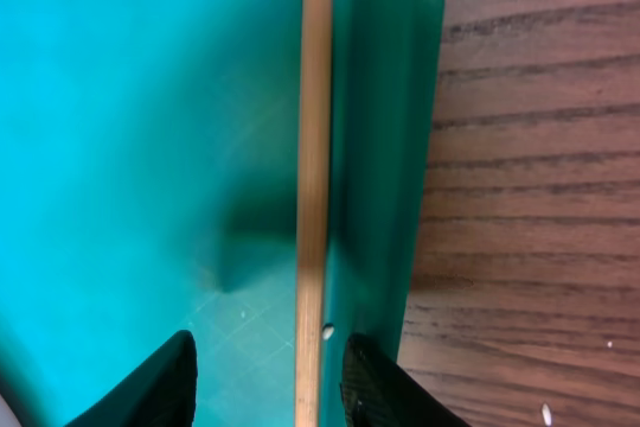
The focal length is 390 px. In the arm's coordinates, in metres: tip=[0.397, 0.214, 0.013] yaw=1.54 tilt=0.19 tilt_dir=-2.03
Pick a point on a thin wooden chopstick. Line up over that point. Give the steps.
Thin wooden chopstick: pixel (313, 202)
Spot straight below the gripper: (276, 319)
Offset right in the picture ≈ 0.009 m
Offset up in the picture ≈ 0.037 m
Picture right, in the arm's axes = (cos(yaw), sin(yaw)) = (cos(1.54), sin(1.54)) = (0.031, 1.000)
Picture up, in the arm's axes = (-sin(yaw), cos(yaw)) = (-1.000, 0.031)
Move = offset right × picture right + offset up × picture up = 0.009 × (0.031, 1.000) + 0.037 × (-1.000, 0.031) = (-0.037, 0.010) m
New position = tip + move = (0.397, 0.214) + (-0.037, 0.010) = (0.360, 0.224) m
Distance to move = √((-0.037)² + 0.010²) = 0.038 m
Lined up already (within 0.02 m)? 0.038 ≥ 0.02, so no
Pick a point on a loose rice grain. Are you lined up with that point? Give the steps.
Loose rice grain: pixel (330, 332)
Spot straight below the gripper: (276, 319)
Offset right in the picture ≈ 0.015 m
Offset up in the picture ≈ -0.002 m
Picture right, in the arm's axes = (cos(yaw), sin(yaw)) = (cos(1.54), sin(1.54)) = (0.031, 1.000)
Picture up, in the arm's axes = (-sin(yaw), cos(yaw)) = (-1.000, 0.031)
Move = offset right × picture right + offset up × picture up = 0.015 × (0.031, 1.000) + (-0.002) × (-1.000, 0.031) = (0.002, 0.015) m
New position = tip + move = (0.397, 0.214) + (0.002, 0.015) = (0.399, 0.229) m
Distance to move = √(0.002² + 0.015²) = 0.015 m
Lined up (within 0.02 m)? 0.015 < 0.02, so yes
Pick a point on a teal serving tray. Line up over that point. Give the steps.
Teal serving tray: pixel (71, 178)
Spot straight below the gripper: (276, 319)
Offset right in the picture ≈ -0.058 m
Offset up in the picture ≈ 0.038 m
Picture right, in the arm's axes = (cos(yaw), sin(yaw)) = (cos(1.54), sin(1.54)) = (0.031, 1.000)
Picture up, in the arm's axes = (-sin(yaw), cos(yaw)) = (-1.000, 0.031)
Move = offset right × picture right + offset up × picture up = -0.058 × (0.031, 1.000) + 0.038 × (-1.000, 0.031) = (-0.040, -0.057) m
New position = tip + move = (0.397, 0.214) + (-0.040, -0.057) = (0.357, 0.157) m
Distance to move = √((-0.040)² + (-0.057)²) = 0.070 m
Lined up already (within 0.02 m)? 0.070 ≥ 0.02, so no
